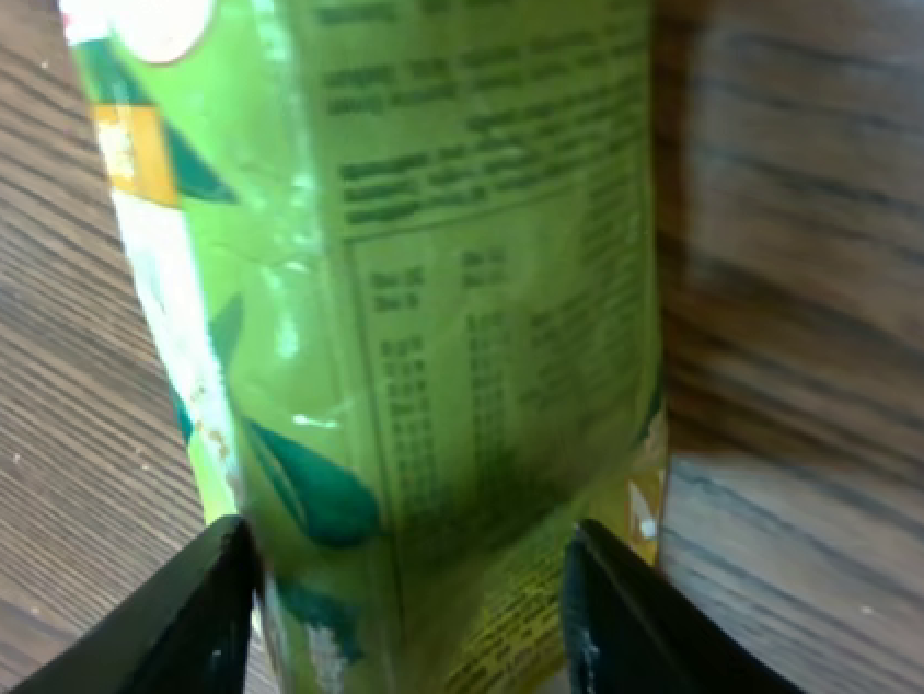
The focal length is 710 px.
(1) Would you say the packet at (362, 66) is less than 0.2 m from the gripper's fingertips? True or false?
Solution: True
